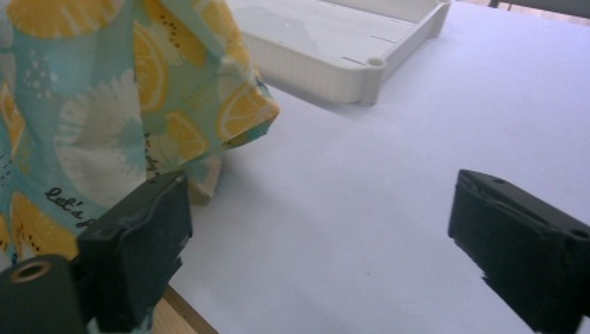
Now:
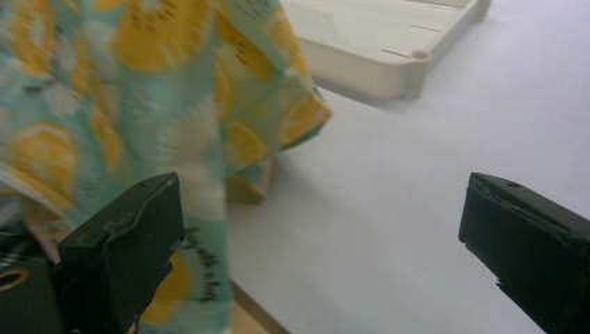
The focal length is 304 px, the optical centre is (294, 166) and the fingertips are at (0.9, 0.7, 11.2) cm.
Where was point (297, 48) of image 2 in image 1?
[237, 36]
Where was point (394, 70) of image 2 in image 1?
[350, 75]
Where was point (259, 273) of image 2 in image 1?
[200, 275]
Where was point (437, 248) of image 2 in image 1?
[388, 251]
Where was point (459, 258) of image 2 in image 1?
[410, 261]
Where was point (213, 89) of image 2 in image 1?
[133, 67]
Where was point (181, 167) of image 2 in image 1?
[89, 150]
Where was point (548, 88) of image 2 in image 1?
[493, 103]
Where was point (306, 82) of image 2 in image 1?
[248, 74]
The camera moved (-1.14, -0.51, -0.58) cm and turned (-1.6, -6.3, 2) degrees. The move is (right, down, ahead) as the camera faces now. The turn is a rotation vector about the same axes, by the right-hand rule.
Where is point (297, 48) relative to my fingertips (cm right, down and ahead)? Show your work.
Match in image 1: (237, 36)
Lens distortion: small
Corrected for the turn = (237, 36) rotated by (1.6, 6.3, -2) degrees = (266, 29)
Disparity in x = 266 − 297 = -31 px
Pixels from centre = 266 − 294 = -28 px
Depth = (focal length × move right − pixels from centre × move ahead) / disparity = (304 × (-1.14) − (-28) × (-0.58)) / (-31) = (-346.56 − 16.24) / (-31) = -362.8 / (-31) = 11.7 cm
Right of the camera = (x − centre x) × depth / focal length = (297 − 294) × 11.7 / 304 = 0.1 cm
Down from the camera = (y − centre y) × depth / focal length = (48 − 166) × 11.7 / 304 = -4.5 cm
Offset = (right, down, depth) − fingertips = (0.1, -4.5, 11.7) − (0.9, 0.7, 11.2) = (-0.8, -5.2, 0.5) cm
Between the fingers? no
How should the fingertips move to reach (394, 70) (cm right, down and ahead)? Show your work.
Match in image 1: (350, 75)
Lens distortion: small, but the parallax is too slight for a reliable depth
Depth ≈ 24.2 cm
Right of the camera = (x − centre x) × depth / focal length = (394 − 294) × 24.2 / 304 = 8.0 cm
Down from the camera = (y − centre y) × depth / focal length = (70 − 166) × 24.2 / 304 = -7.6 cm
Offset = (right, down, depth) − fingertips = (8.0, -7.6, 24.2) − (0.9, 0.7, 11.2) = (7.1, -8.3, 13.0) cm
Between the fingers? no
